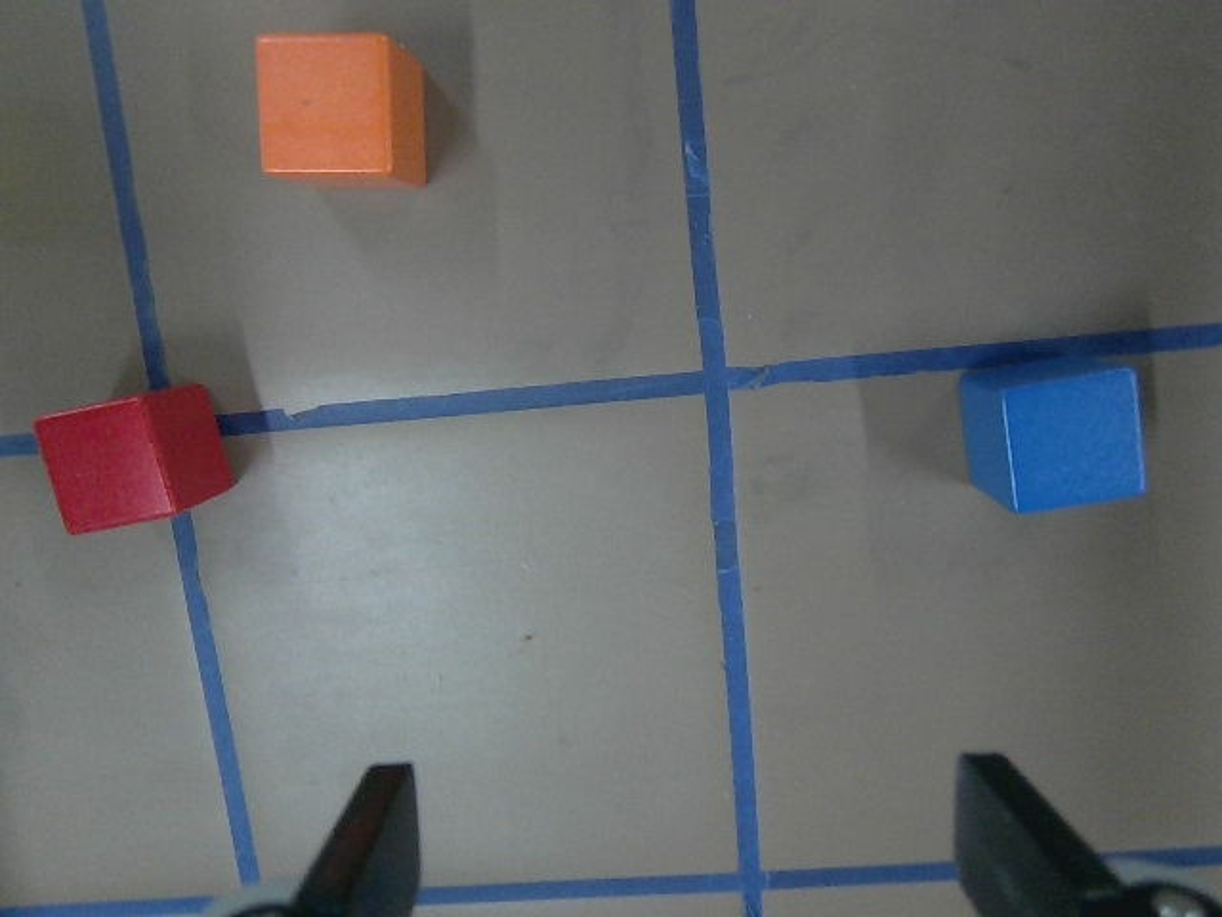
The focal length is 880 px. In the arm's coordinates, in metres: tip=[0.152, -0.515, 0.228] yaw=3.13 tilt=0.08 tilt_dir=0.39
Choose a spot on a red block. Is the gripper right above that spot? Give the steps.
Red block: at (128, 459)
Going straight down, the gripper lands at: (680, 525)
Offset right in the picture ≈ -0.217 m
Offset up in the picture ≈ 0.038 m
Picture right, in the arm's axes = (cos(yaw), sin(yaw)) = (cos(3.13), sin(3.13)) = (-1.000, 0.012)
Picture up, in the arm's axes = (-sin(yaw), cos(yaw)) = (-0.012, -1.000)
Move = offset right × picture right + offset up × picture up = -0.217 × (-1.000, 0.012) + 0.038 × (-0.012, -1.000) = (0.217, -0.041) m
Goal = tip + move = (0.152, -0.515) + (0.217, -0.041) = (0.369, -0.556) m
Length of the move = √(0.217² + (-0.041)²) = 0.221 m
Lined up (within 0.02 m)? 0.221 ≥ 0.02, so no
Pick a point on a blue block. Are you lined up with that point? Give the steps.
Blue block: at (1051, 425)
Going straight down, the gripper lands at: (680, 525)
Offset right in the picture ≈ 0.137 m
Offset up in the picture ≈ 0.048 m
Picture right, in the arm's axes = (cos(yaw), sin(yaw)) = (cos(3.13), sin(3.13)) = (-1.000, 0.012)
Picture up, in the arm's axes = (-sin(yaw), cos(yaw)) = (-0.012, -1.000)
Move = offset right × picture right + offset up × picture up = 0.137 × (-1.000, 0.012) + 0.048 × (-0.012, -1.000) = (-0.138, -0.046) m
Goal = tip + move = (0.152, -0.515) + (-0.138, -0.046) = (0.014, -0.561) m
Length of the move = √((-0.138)² + (-0.046)²) = 0.145 m
Lined up (within 0.02 m)? 0.145 ≥ 0.02, so no
